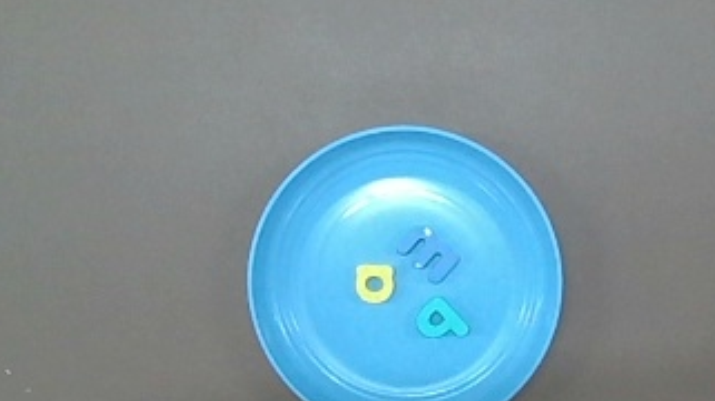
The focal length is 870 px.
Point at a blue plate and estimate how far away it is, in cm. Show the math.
Pixel: (404, 268)
Edges: (294, 170), (516, 393)
Size in the image = sqrt((516 - 294)**2 + (393 - 170)**2) = 315 px
Physical size ~ 19.7 cm
Depth = focal length * physical size / size in the image = 870 * 19.7 / 315 = 54.4 cm
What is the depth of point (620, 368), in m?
0.573
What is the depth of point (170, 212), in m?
0.559
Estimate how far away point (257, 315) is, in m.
0.544
